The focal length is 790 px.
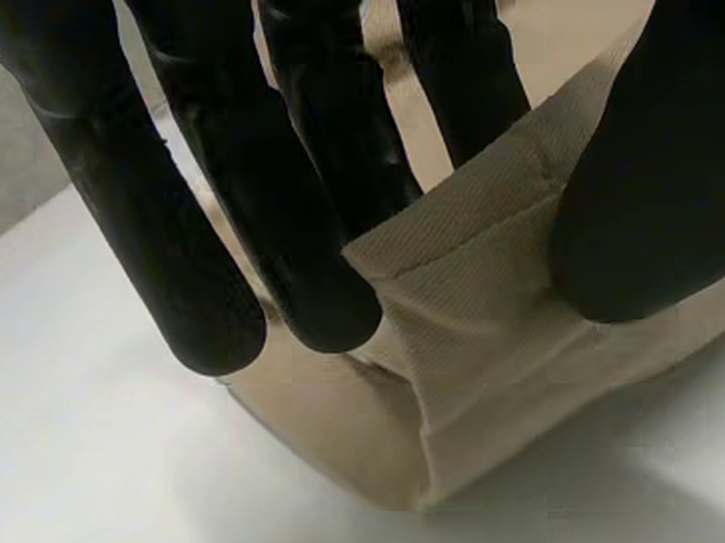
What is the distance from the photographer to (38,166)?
670 mm

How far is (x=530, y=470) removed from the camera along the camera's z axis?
181 millimetres

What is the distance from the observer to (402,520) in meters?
0.19

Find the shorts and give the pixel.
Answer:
[480, 354]

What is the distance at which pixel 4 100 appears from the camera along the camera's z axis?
650 mm

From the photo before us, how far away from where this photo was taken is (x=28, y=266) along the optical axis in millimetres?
531

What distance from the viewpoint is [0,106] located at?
0.65 meters

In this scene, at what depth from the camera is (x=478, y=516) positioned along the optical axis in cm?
17.8
